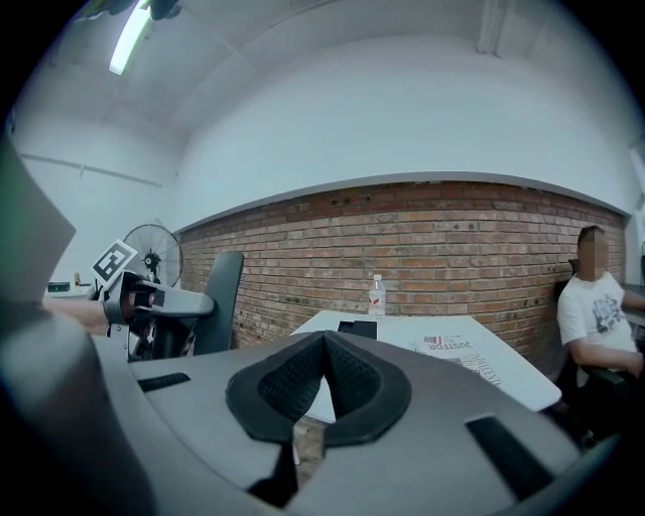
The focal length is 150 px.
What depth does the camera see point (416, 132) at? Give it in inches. 22.0 in
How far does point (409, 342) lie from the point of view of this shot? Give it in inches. 18.3 in
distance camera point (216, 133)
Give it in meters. 1.262 m
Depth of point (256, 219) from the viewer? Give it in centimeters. 110.0 cm
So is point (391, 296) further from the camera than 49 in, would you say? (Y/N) N
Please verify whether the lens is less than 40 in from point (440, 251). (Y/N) Y
